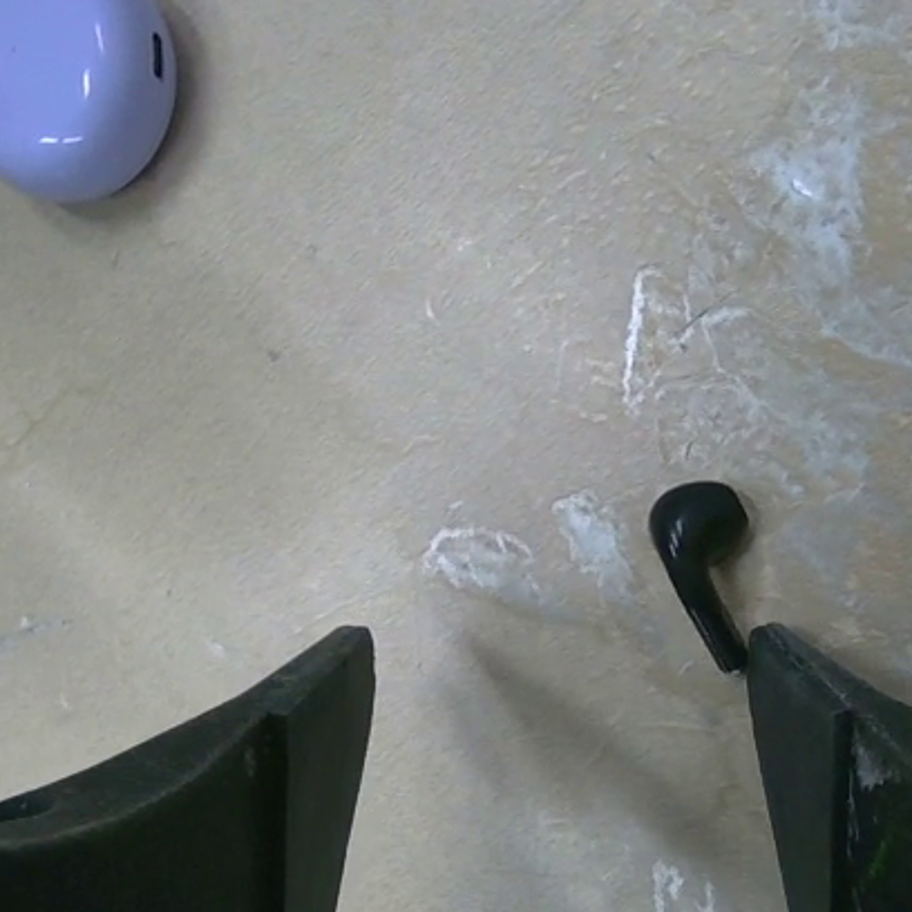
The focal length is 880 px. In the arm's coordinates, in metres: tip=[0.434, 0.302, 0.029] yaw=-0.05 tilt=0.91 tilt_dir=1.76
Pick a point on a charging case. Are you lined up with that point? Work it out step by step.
Charging case: pixel (57, 88)
Spot straight below the gripper: (582, 632)
Gap right in the picture: about -0.098 m
Gap up in the picture: about 0.104 m
Picture right, in the arm's axes = (cos(yaw), sin(yaw)) = (cos(-0.05), sin(-0.05)) = (0.999, -0.050)
Picture up, in the arm's axes = (-sin(yaw), cos(yaw)) = (0.050, 0.999)
Move = gap right * picture right + gap up * picture up = -0.098 * (0.999, -0.050) + 0.104 * (0.050, 0.999) = (-0.093, 0.109) m
Goal = tip + move = (0.434, 0.302) + (-0.093, 0.109) = (0.341, 0.411) m
Length of the move = sqrt((-0.093)^2 + 0.109^2) = 0.143 m
Lined up (within 0.02 m)? 0.143 >= 0.02, so no
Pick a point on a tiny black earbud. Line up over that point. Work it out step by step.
Tiny black earbud: pixel (698, 524)
Spot straight below the gripper: (582, 632)
Gap right in the picture: about 0.023 m
Gap up in the picture: about 0.020 m
Picture right, in the arm's axes = (cos(yaw), sin(yaw)) = (cos(-0.05), sin(-0.05)) = (0.999, -0.050)
Picture up, in the arm's axes = (-sin(yaw), cos(yaw)) = (0.050, 0.999)
Move = gap right * picture right + gap up * picture up = 0.023 * (0.999, -0.050) + 0.020 * (0.050, 0.999) = (0.024, 0.019) m
Goal = tip + move = (0.434, 0.302) + (0.024, 0.019) = (0.458, 0.321) m
Length of the move = sqrt(0.024^2 + 0.019^2) = 0.031 m
Lined up already (within 0.02 m)? 0.031 >= 0.02, so no
